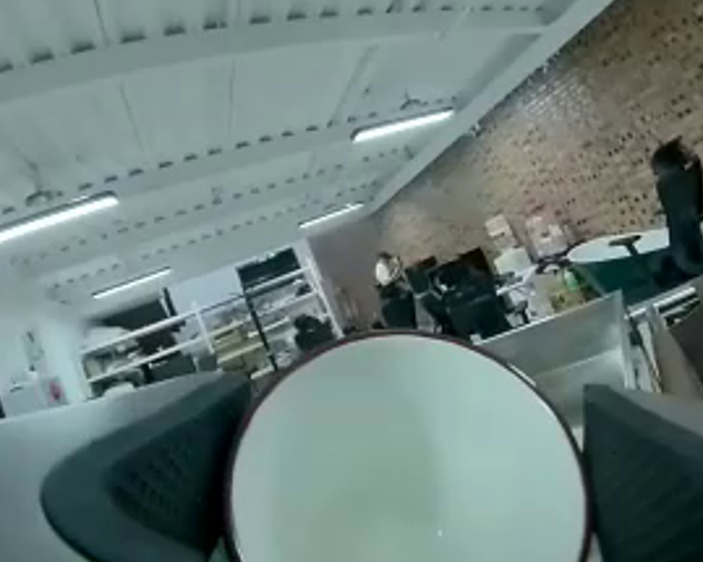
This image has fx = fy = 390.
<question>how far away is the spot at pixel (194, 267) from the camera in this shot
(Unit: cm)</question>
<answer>533cm, roughly.</answer>
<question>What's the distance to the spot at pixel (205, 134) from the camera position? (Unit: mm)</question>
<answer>Estimated at 3067mm.</answer>
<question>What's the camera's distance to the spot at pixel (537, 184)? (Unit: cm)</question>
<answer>Maybe 374cm.</answer>
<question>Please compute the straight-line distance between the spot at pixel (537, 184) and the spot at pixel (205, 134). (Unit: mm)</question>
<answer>About 3235mm, straight-line.</answer>
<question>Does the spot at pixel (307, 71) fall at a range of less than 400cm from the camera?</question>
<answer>Yes</answer>
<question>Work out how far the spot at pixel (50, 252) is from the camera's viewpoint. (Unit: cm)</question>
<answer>409cm.</answer>
